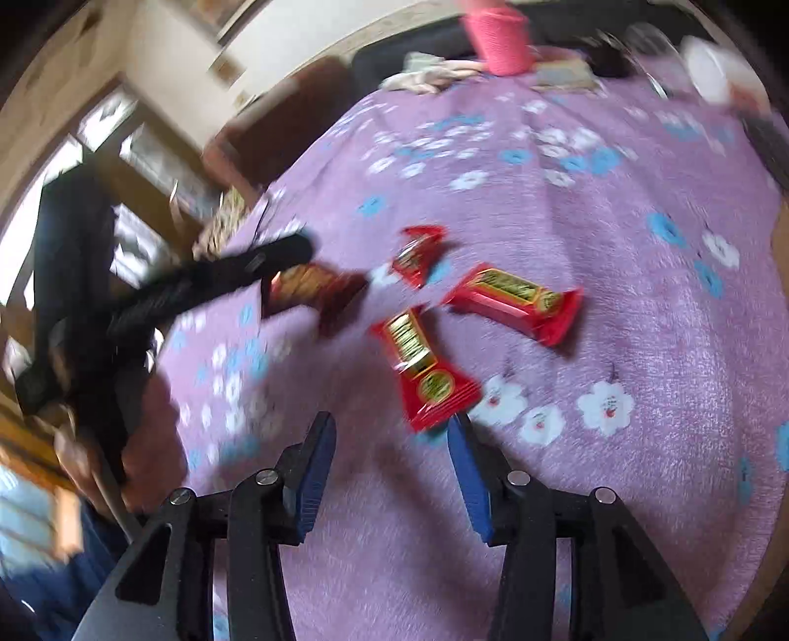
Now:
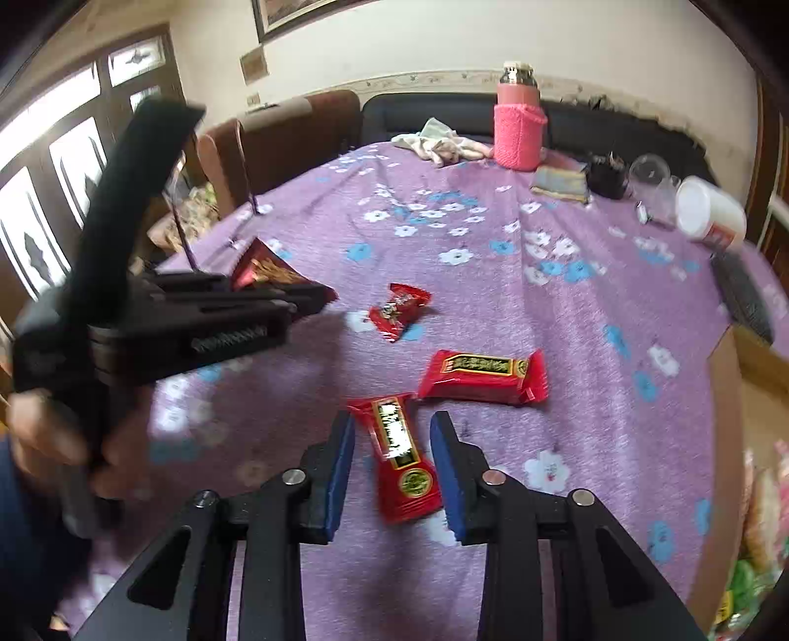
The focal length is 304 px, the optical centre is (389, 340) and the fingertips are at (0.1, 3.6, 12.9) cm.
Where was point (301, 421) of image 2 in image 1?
[342, 394]
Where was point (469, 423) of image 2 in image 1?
[511, 361]
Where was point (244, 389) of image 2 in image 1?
[290, 376]
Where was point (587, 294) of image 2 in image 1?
[621, 185]
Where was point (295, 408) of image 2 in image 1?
[336, 382]
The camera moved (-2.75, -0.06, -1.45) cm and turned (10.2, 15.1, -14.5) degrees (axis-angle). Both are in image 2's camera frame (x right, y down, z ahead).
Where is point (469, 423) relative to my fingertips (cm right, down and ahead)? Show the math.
Same point in image 1: (511, 361)
Lens distortion: small
Corrected for the turn = (511, 361) rotated by (-10.2, -15.1, 14.5) degrees = (413, 433)
Parallax in x = 413 − 469 = -56 px
Pixels from centre = 413 − 389 = 24 px
Depth = (focal length × move right − pixels from centre × move ahead) ÷ parallax = (304 × (-2.75) − 24 × (-1.45)) ÷ (-56) = (-836 − (-34.8)) ÷ (-56) = -801.2 ÷ (-56) = 14.3 cm
Right of the camera ≈ 3.9 cm
Down from the camera ≈ 4.1 cm
Offset = (right, down, depth) − fingertips = (3.9, 4.1, 14.3) − (0.1, 3.6, 12.9) = (3.8, 0.5, 1.4) cm
If I closed now, would that point be between the fingertips? maybe
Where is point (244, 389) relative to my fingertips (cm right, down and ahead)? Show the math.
Same point in image 1: (290, 376)
Lens distortion: too large to triangulate
Estimated depth ≈ 18.0 cm
Right of the camera ≈ -9.4 cm
Down from the camera ≈ 3.2 cm
Offset = (right, down, depth) − fingertips = (-9.4, 3.2, 18.0) − (0.1, 3.6, 12.9) = (-9.5, -0.4, 5.1) cm
If I closed now, would that point be between the fingertips? no
